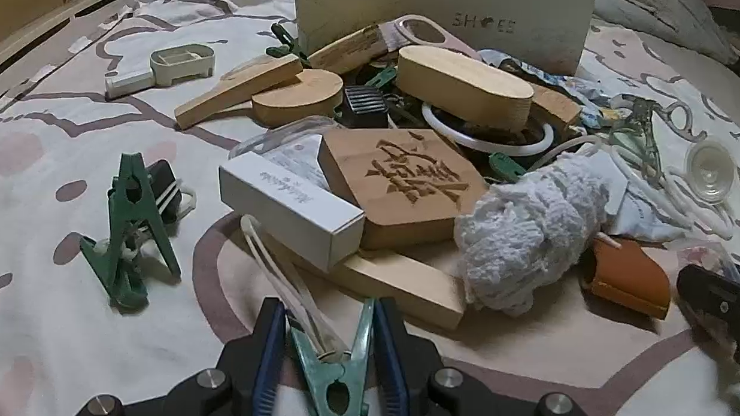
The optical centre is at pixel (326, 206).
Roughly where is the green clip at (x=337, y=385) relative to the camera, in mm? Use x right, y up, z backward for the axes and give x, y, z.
(3, -51, -103)
